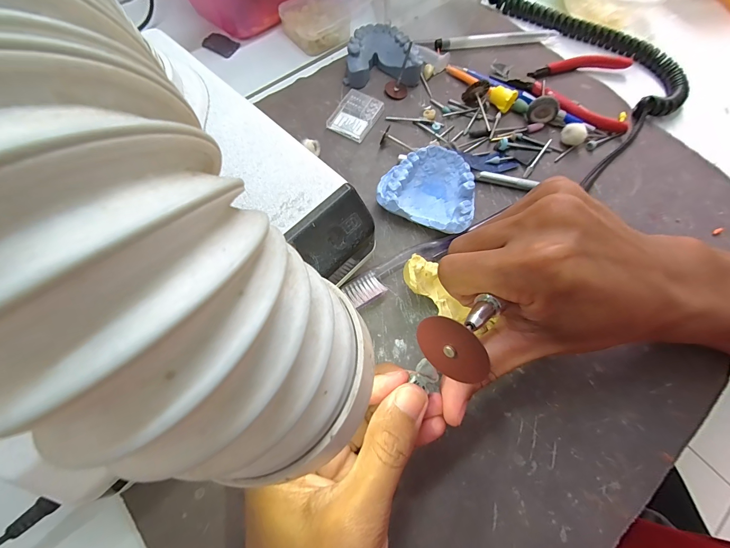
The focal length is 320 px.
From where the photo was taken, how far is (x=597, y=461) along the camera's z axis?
0.633 feet

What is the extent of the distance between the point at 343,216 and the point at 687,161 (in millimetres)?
318

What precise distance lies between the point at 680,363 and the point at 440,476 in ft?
0.587

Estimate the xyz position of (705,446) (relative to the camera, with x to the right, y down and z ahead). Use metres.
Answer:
(0.936, 0.473, 0.887)

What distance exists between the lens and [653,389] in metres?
0.210

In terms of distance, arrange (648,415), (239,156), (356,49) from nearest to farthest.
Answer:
(239,156) → (648,415) → (356,49)

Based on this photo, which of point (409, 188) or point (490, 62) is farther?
point (490, 62)

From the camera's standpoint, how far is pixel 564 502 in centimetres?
18.5

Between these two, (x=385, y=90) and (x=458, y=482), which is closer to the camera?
(x=458, y=482)

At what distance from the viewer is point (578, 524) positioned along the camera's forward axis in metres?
0.182

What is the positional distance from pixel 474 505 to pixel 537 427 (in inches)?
2.34

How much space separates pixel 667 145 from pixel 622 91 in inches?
2.63

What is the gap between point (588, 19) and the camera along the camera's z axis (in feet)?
1.068

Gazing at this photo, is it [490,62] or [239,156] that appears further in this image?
[490,62]

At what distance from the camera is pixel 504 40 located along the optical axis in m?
0.320

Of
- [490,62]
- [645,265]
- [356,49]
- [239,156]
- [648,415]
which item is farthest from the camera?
[490,62]

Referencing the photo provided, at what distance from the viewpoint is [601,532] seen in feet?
0.592

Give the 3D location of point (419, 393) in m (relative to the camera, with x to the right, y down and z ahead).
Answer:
(0.024, 0.052, 0.141)

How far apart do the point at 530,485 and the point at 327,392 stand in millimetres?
177

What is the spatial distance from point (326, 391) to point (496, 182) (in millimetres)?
239

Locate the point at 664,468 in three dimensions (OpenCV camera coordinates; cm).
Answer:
(17.8, 11.6, 19.2)

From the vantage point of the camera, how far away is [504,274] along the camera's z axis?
0.454ft

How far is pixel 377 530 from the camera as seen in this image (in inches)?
4.61
